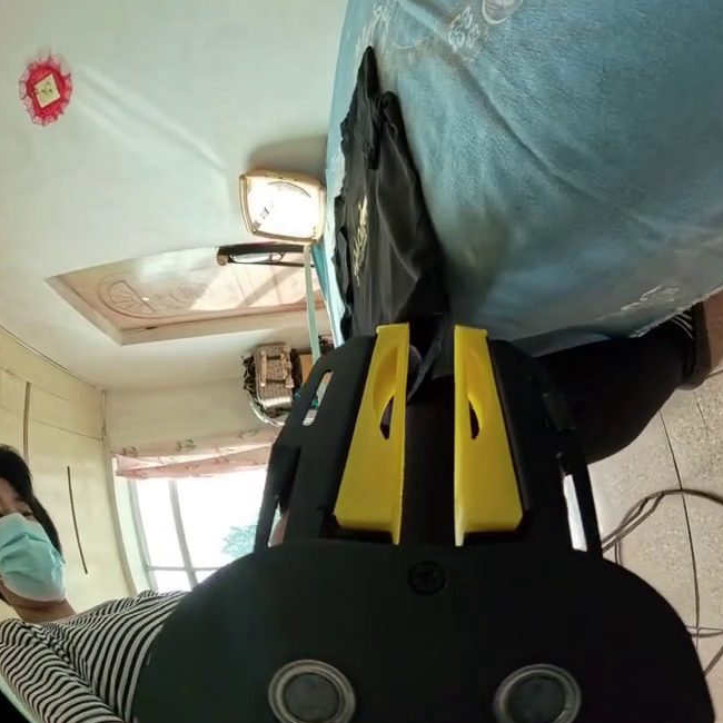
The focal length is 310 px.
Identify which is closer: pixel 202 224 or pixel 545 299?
pixel 545 299

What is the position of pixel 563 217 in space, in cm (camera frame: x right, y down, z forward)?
(11.5, -8.5, 14.3)

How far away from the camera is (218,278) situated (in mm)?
2326

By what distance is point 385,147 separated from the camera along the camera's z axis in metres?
0.403

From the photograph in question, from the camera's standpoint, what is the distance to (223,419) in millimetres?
3977

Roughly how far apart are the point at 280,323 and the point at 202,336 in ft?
2.683

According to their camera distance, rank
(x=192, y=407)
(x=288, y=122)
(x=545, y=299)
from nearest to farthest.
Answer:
(x=545, y=299) → (x=288, y=122) → (x=192, y=407)

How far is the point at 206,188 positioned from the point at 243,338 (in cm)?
195.5

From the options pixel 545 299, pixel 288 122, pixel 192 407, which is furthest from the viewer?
pixel 192 407

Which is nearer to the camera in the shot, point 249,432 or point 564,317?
point 564,317

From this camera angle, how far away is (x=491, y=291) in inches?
9.21

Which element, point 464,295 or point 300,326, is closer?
point 464,295

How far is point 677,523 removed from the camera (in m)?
0.473

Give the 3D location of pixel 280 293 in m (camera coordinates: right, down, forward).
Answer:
(-0.733, -0.594, 2.724)

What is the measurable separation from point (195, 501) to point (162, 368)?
73.61 inches

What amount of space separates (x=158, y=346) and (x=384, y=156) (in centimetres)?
340.0

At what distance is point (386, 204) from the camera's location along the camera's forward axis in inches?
16.06

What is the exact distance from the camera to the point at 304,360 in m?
3.493

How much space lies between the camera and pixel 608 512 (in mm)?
735

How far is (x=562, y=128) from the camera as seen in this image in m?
0.105

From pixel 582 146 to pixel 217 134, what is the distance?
60.95 inches

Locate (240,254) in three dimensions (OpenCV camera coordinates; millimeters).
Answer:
(-826, -687, 1949)

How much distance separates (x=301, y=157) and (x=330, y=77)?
1.439ft
